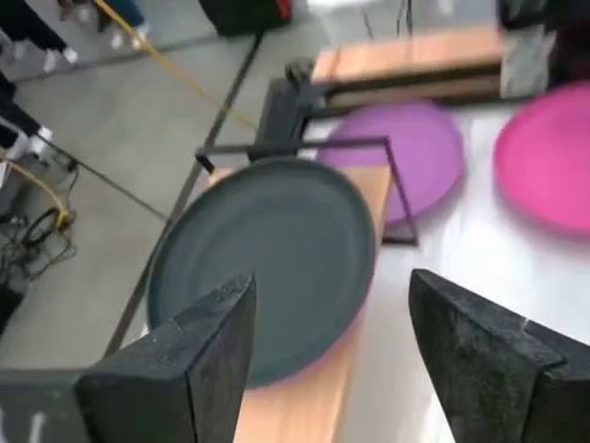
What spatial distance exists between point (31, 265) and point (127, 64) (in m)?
1.661

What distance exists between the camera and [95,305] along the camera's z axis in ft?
5.875

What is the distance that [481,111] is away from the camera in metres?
0.506

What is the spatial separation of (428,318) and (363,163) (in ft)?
1.486

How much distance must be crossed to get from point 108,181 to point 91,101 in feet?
3.395

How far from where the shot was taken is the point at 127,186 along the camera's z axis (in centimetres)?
218.4

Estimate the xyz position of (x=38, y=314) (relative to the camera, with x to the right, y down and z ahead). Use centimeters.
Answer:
(-124.5, 45.1, 191.6)

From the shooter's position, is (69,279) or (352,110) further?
(69,279)

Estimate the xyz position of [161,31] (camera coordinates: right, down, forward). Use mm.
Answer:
(-1028, -1464, 3065)

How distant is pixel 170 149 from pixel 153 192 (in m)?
0.291

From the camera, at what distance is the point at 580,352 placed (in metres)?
0.061

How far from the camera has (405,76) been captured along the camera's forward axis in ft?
1.864

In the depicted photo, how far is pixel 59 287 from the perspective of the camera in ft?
6.434

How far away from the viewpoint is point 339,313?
0.251 meters

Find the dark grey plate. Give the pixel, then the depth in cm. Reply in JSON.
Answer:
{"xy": [263, 271], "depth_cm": 31.2}

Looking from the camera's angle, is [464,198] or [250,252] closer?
[250,252]

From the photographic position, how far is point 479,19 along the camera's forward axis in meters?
0.649

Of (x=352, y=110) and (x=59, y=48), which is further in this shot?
(x=59, y=48)
